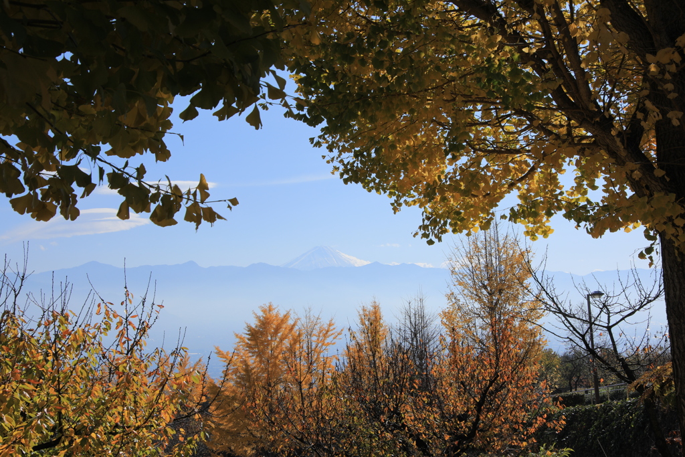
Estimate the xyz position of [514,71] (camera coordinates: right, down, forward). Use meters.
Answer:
(1.27, -1.17, 3.34)

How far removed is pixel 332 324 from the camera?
50.0 feet

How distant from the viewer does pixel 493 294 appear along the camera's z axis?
64.6 ft

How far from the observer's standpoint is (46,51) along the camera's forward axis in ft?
4.67

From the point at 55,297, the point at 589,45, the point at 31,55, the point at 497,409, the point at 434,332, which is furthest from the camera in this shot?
the point at 434,332

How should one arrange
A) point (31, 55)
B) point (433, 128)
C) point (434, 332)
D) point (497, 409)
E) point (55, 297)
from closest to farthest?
point (31, 55) → point (433, 128) → point (55, 297) → point (497, 409) → point (434, 332)

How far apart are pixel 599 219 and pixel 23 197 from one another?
4157mm

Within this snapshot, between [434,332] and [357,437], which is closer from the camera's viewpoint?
[357,437]

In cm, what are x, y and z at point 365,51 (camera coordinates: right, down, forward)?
(19, -145, 369)

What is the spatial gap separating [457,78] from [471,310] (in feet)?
58.1

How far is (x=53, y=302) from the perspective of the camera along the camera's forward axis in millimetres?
5492

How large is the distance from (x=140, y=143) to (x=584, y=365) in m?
30.1

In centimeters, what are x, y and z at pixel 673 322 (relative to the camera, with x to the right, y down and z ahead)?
(287, 81, 390)

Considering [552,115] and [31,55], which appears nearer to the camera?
[31,55]

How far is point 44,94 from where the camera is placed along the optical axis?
134 cm

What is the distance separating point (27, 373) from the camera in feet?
13.8

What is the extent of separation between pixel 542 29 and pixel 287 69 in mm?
2388

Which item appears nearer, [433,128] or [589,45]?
[589,45]

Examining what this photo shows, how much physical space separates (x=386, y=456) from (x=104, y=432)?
334cm

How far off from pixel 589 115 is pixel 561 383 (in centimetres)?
3360

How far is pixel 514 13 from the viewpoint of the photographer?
13.1ft

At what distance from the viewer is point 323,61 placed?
4.25m

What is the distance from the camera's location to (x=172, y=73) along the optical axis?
1.48m
